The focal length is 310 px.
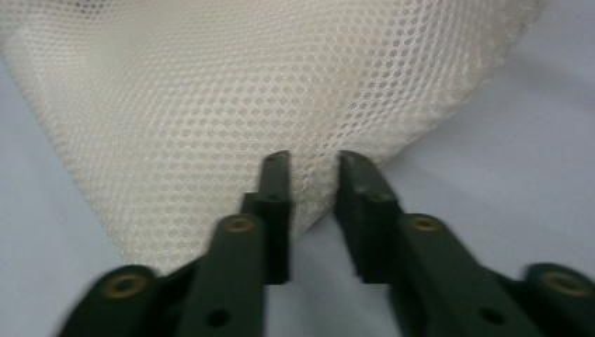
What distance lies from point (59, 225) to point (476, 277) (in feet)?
0.656

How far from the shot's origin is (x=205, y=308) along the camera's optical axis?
0.160 ft

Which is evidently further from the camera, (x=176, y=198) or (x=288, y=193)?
(x=176, y=198)

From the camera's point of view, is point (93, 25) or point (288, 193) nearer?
point (288, 193)

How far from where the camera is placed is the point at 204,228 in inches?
4.26

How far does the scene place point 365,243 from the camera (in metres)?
0.076

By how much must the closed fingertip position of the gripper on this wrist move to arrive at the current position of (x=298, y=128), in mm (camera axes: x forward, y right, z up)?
(4, -8, 22)

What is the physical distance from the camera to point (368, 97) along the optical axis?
0.381 ft

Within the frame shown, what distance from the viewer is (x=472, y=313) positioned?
47 mm

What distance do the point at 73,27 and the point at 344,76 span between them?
183 millimetres

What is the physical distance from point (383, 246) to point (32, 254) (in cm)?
18.8

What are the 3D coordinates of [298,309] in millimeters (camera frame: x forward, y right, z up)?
(131, 1, -61)

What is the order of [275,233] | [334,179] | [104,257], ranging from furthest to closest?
1. [104,257]
2. [334,179]
3. [275,233]

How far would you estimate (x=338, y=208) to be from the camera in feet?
0.319

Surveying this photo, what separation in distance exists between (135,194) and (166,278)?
2.84 inches

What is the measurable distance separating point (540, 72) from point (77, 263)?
0.828 feet

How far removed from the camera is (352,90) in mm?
117

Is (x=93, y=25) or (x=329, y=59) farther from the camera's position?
(x=93, y=25)

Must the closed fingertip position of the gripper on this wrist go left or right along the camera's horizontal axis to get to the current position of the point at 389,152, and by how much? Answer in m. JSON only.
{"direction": "right", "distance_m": 0.026}

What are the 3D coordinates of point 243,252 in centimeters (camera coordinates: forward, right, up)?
(6.2, -1.1, -1.7)

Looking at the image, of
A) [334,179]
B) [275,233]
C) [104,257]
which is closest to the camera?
[275,233]

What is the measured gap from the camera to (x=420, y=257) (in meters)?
0.059

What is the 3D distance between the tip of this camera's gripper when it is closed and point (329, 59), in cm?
5.1

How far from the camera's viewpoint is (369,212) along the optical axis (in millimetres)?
74

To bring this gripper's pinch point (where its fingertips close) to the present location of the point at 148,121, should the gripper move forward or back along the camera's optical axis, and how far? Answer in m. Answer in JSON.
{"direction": "forward", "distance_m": 0.032}

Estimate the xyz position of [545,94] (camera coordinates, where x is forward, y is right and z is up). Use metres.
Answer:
(0.145, 0.119, 0.035)

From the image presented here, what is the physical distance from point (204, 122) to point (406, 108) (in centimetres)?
7.9
